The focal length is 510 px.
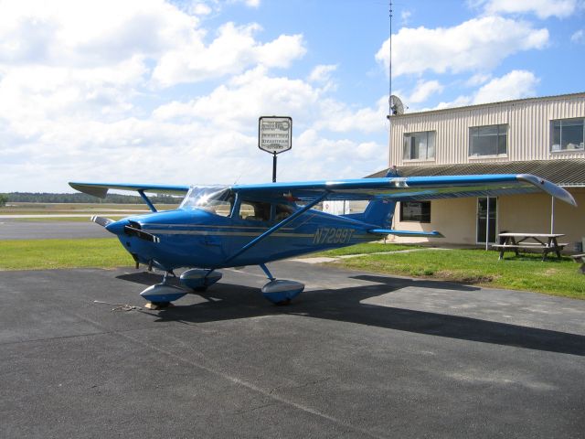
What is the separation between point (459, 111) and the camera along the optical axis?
75.8 feet

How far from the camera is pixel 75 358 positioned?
5.93 m

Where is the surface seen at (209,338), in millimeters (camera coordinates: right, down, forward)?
(-1117, 1610, 6941)

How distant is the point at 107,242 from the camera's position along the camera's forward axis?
77.7ft

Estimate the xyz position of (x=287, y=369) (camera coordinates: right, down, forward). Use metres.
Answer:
(-0.05, 1.64, 5.62)

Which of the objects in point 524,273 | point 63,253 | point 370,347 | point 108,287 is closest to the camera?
point 370,347

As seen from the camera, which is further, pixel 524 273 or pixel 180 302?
pixel 524 273

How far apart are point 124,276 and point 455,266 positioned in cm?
897

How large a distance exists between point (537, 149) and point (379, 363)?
17803 mm

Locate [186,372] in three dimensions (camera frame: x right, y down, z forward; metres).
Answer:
(-1.12, 1.63, 5.47)

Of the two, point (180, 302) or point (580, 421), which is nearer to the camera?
point (580, 421)

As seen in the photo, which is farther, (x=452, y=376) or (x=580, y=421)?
(x=452, y=376)

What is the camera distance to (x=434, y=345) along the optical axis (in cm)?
679

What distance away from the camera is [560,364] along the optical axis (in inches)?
235

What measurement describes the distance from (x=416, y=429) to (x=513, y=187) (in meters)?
4.91

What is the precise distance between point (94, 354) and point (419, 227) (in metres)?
19.6

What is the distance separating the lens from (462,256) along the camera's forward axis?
56.6 ft

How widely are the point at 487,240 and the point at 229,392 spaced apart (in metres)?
17.2

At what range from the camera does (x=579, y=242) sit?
18297 millimetres

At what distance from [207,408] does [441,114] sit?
21.6m

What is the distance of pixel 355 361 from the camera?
598 centimetres

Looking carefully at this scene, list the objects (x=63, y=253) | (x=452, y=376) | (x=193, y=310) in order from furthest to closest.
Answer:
(x=63, y=253) > (x=193, y=310) > (x=452, y=376)

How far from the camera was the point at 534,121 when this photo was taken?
818 inches
